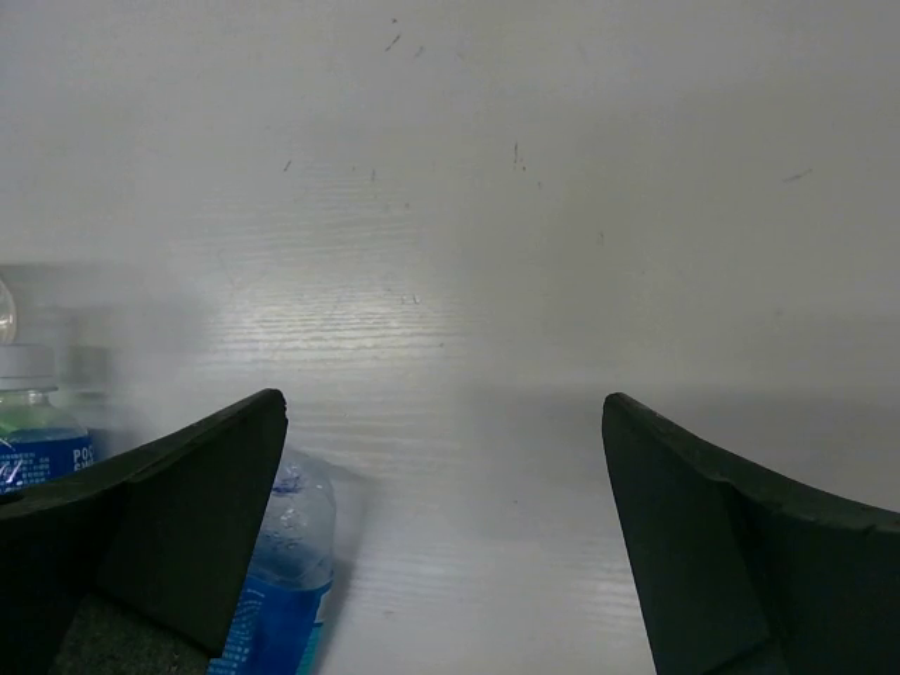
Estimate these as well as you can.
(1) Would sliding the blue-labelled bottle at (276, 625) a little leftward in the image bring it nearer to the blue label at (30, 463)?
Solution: yes
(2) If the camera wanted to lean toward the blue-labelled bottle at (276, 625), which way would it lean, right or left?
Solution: left
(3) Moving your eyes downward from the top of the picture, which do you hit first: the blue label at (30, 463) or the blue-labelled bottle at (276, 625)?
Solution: the blue label
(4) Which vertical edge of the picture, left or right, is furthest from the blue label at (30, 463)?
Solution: right
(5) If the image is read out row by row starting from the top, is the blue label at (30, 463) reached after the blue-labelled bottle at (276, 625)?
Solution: no
